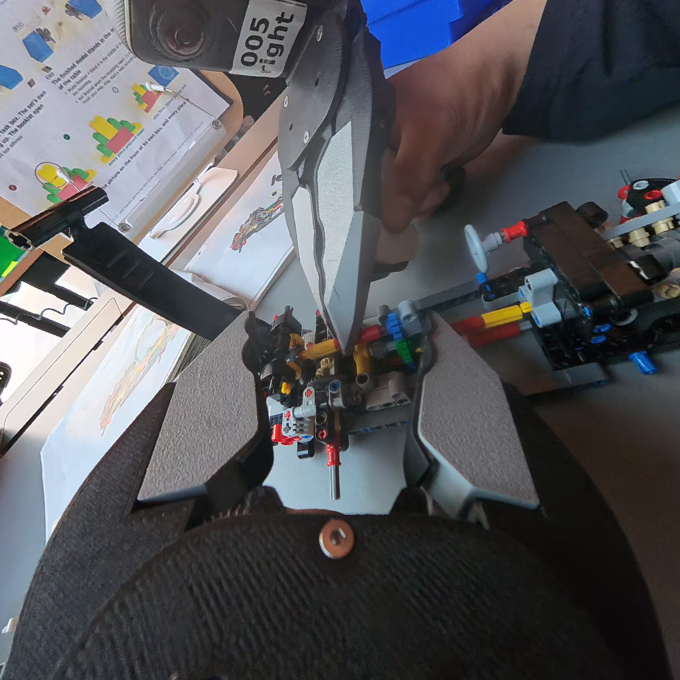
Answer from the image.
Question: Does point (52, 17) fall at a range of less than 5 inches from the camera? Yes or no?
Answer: No.

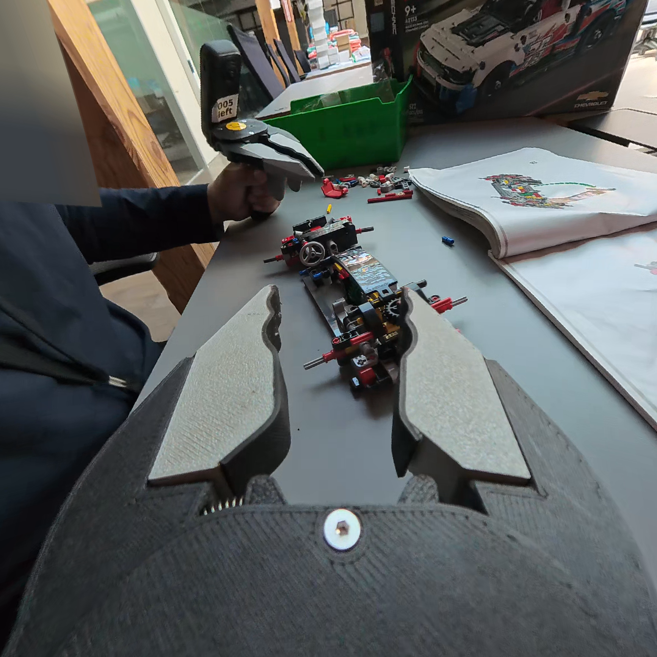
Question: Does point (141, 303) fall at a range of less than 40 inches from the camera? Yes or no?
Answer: No.

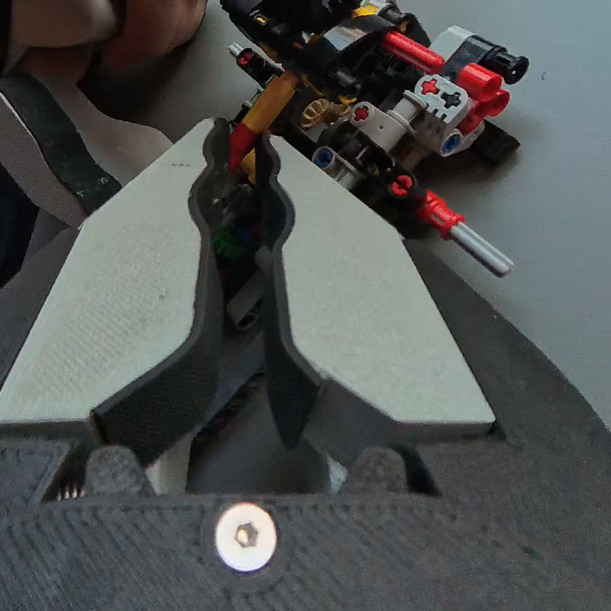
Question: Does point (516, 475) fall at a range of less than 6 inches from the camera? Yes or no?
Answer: Yes.

